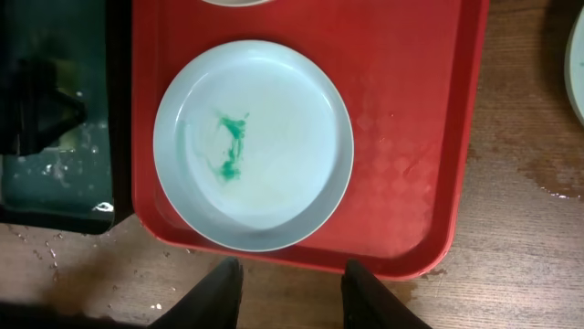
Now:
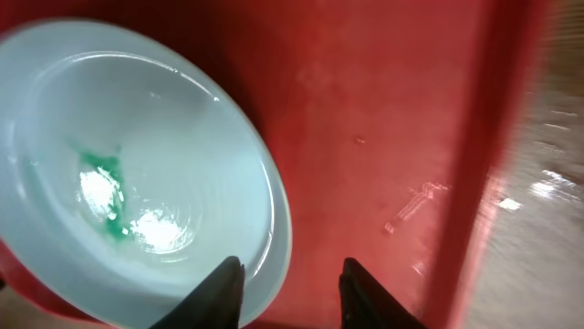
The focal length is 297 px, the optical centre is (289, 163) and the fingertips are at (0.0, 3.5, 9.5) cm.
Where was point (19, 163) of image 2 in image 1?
[177, 125]
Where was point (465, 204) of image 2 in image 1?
[452, 153]
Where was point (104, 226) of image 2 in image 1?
[220, 169]
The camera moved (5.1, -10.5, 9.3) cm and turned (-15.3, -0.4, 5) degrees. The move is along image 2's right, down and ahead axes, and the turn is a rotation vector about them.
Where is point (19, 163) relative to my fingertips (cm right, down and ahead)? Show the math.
Same point in image 1: (177, 125)
Lens distortion: small
Corrected for the turn = (177, 125) rotated by (15.3, 0.4, -5) degrees = (165, 51)
Shift in x = 165 − 19 = 146 px
Pixels from centre = 165 − 289 = -124 px
Depth = (focal length × move right − pixels from centre × move ahead) / shift = (297 × 5.1 − (-124) × 9.3) / 146 = (1514.7 − (-1153.2)) / 146 = 2667.9 / 146 = 18.3 cm
Right of the camera ≈ -16.8 cm
Down from the camera ≈ 0.0 cm
Offset = (right, down, depth) − fingertips = (-16.8, 0.0, 18.3) − (0.0, 3.5, 9.5) = (-16.8, -3.5, 8.8) cm
Between the fingers? no
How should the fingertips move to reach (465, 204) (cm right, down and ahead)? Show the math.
Same point in image 1: (452, 153)
Lens distortion: small
Corrected for the turn = (452, 153) rotated by (15.3, 0.4, -5) degrees = (458, 55)
Shift in y = 55 − 204 = -149 px
Pixels from centre = 55 − 163 = -108 px
Depth = (focal length × move down − pixels from centre × move ahead) / shift = (297 × (-10.5) − (-108) × 9.3) / (-149) = (-3118.5 − (-1004.4)) / (-149) = -2114.1 / (-149) = 14.2 cm
Right of the camera = (x − centre x) × depth / focal length = (465 − 289) × 14.2 / 297 = 8.4 cm
Down from the camera = (y − centre y) × depth / focal length = (204 − 163) × 14.2 / 297 = 2.0 cm
Offset = (right, down, depth) − fingertips = (8.4, 2.0, 14.2) − (0.0, 3.5, 9.5) = (8.4, -1.5, 4.7) cm
Between the fingers? no
